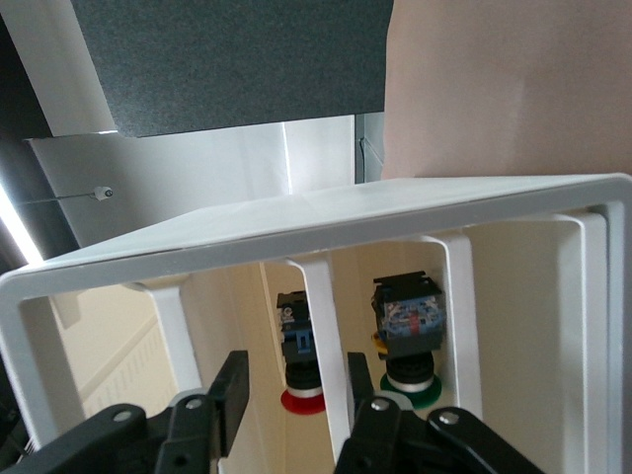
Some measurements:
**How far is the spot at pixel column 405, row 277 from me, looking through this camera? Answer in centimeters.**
The camera is 22.6 cm from the spot at pixel column 405, row 277.

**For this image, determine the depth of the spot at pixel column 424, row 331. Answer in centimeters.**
It's 21.6 cm away.

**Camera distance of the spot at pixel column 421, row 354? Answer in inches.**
Roughly 8.9 in.

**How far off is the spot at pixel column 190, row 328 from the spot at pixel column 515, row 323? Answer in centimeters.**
~20.7 cm

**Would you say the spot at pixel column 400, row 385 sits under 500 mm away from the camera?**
Yes.

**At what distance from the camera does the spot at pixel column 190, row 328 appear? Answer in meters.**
Depth: 0.173 m.

